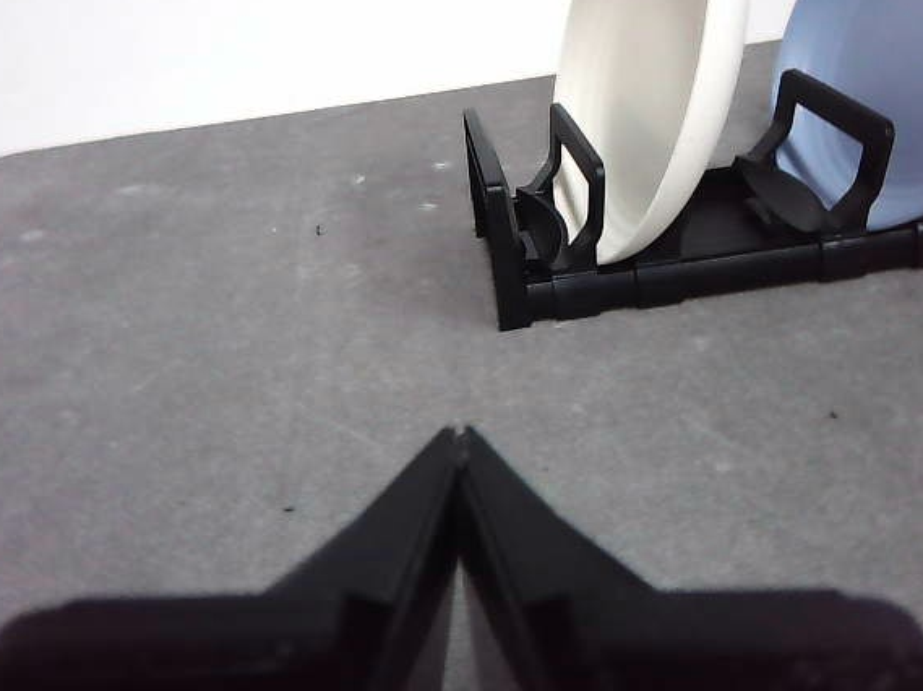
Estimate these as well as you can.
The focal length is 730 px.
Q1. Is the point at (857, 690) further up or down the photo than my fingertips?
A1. down

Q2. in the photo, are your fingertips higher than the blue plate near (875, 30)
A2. no

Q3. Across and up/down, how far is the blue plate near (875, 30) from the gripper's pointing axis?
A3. right by 23.6 centimeters; up by 6.9 centimeters

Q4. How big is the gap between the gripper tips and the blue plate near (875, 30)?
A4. 42.1 centimeters

